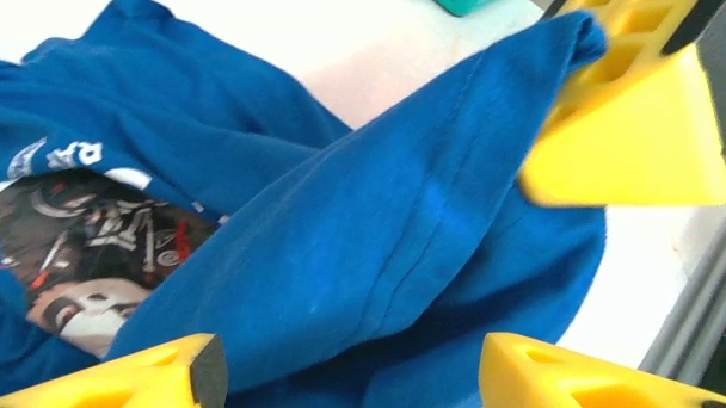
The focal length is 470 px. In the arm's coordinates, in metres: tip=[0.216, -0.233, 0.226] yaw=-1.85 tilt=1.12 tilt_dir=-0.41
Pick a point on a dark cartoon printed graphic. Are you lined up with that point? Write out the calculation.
Dark cartoon printed graphic: pixel (75, 255)
Going straight down, the gripper lands at: (315, 401)
Gap right in the picture ≈ -0.111 m
Gap up in the picture ≈ 0.094 m
Picture right, in the arm's axes = (cos(yaw), sin(yaw)) = (cos(-1.85), sin(-1.85)) = (-0.276, -0.961)
Picture up, in the arm's axes = (-sin(yaw), cos(yaw)) = (0.961, -0.276)
Move = gap right × picture right + gap up × picture up = -0.111 × (-0.276, -0.961) + 0.094 × (0.961, -0.276) = (0.121, 0.081) m
New position = tip + move = (0.216, -0.233) + (0.121, 0.081) = (0.337, -0.152) m
Length of the move = √(0.121² + 0.081²) = 0.146 m
Lined up (within 0.02 m)? 0.146 ≥ 0.02, so no
